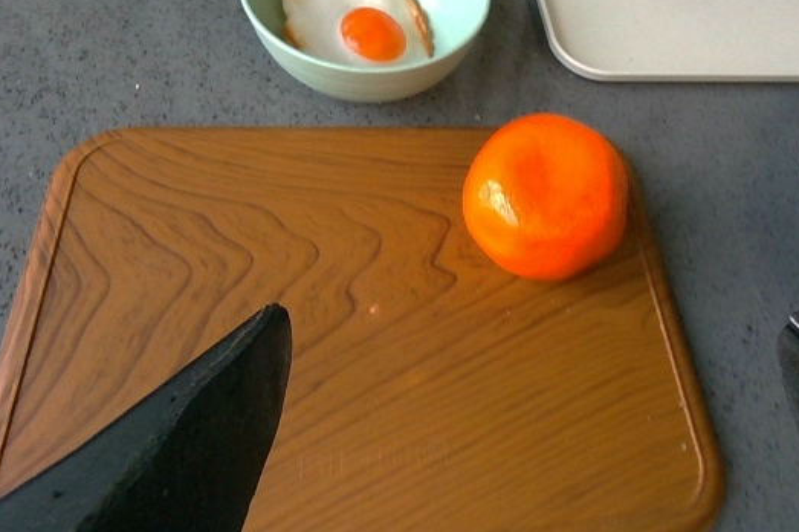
**In terms of width, is the orange at (546, 185) smaller than 30 mm? Yes or no?**
No.

**In the image, should the orange at (546, 185) move up or down to reach the wooden cutting board at (478, 410)?**
Down.

